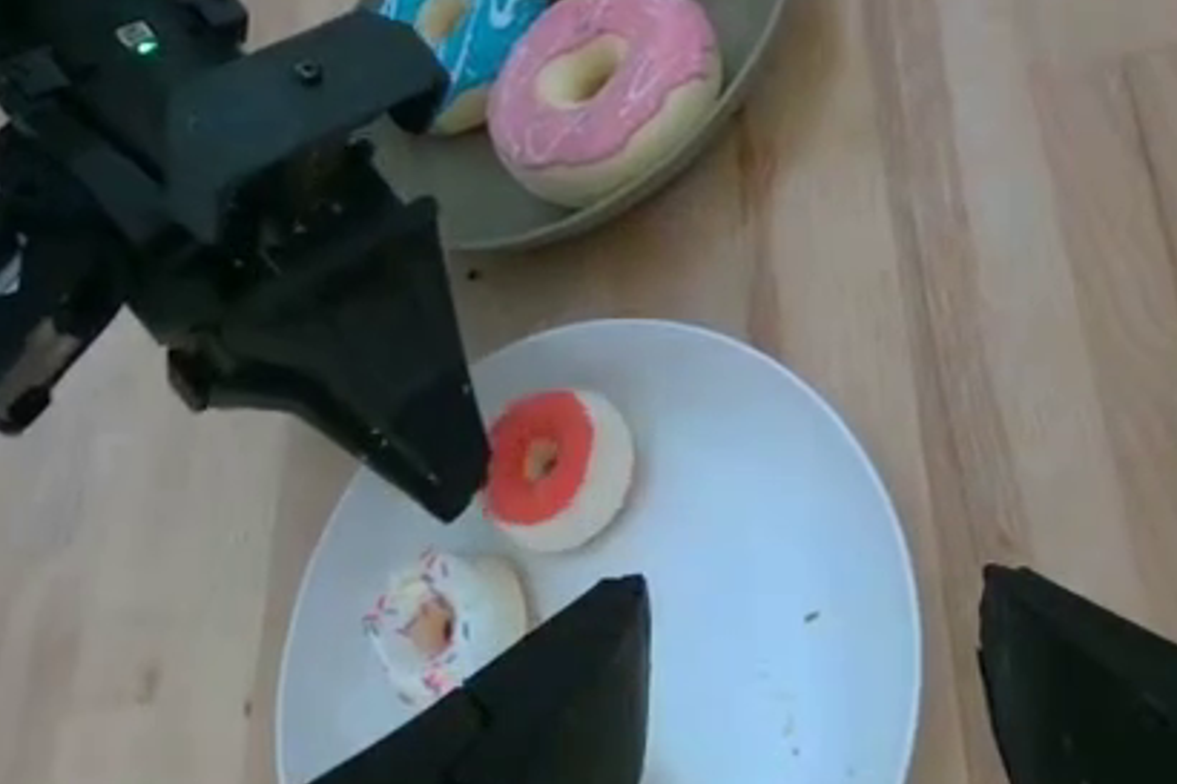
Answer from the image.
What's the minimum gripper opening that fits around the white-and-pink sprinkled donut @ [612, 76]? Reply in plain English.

My estimate is 8.0 cm.

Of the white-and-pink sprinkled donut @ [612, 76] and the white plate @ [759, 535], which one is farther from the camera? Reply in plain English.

Farther: the white-and-pink sprinkled donut

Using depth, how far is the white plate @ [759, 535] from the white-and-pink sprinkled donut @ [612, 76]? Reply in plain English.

It's about 15.8 cm.

